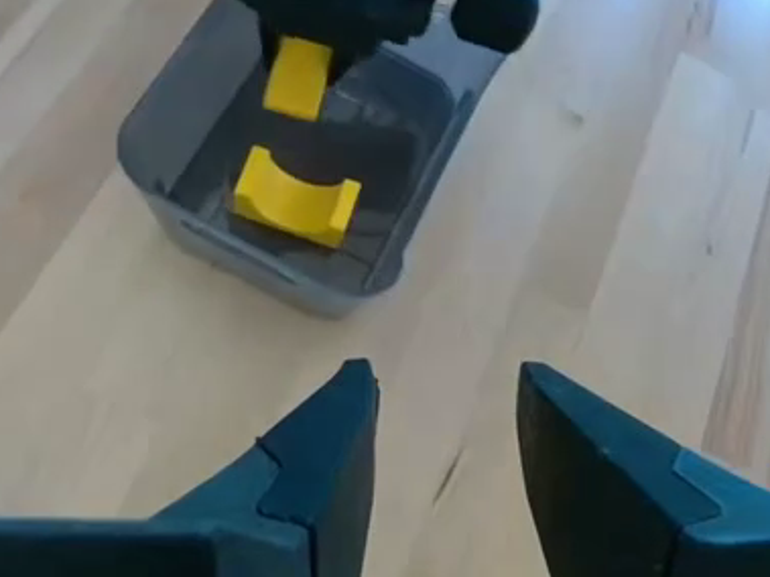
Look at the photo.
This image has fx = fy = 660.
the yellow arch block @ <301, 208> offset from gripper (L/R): left: 56 mm
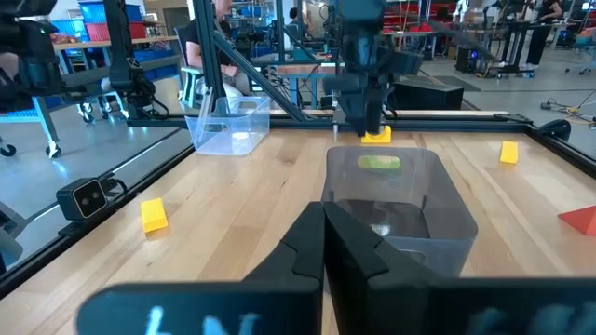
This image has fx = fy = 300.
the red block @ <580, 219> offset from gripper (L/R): right: 327 mm
